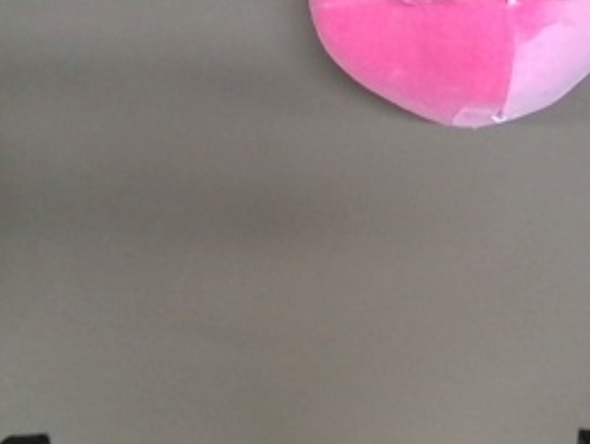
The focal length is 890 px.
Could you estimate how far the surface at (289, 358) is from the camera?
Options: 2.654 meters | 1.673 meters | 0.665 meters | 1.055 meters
0.665 meters
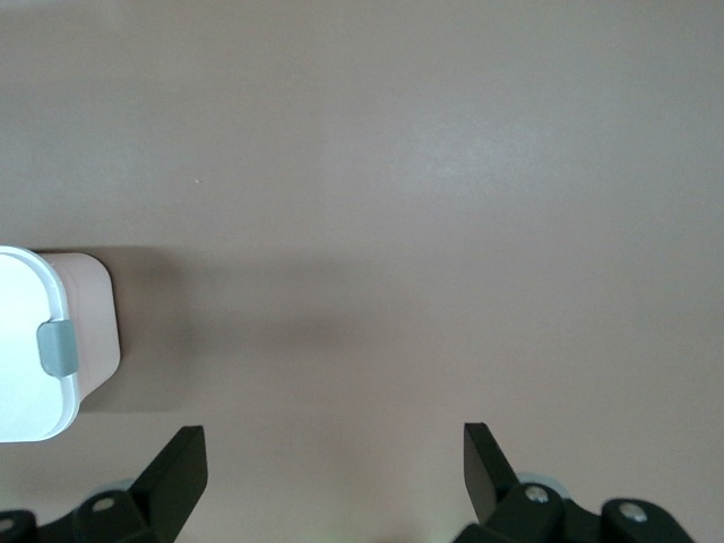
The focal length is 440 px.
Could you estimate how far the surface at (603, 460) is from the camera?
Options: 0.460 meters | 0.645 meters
0.645 meters
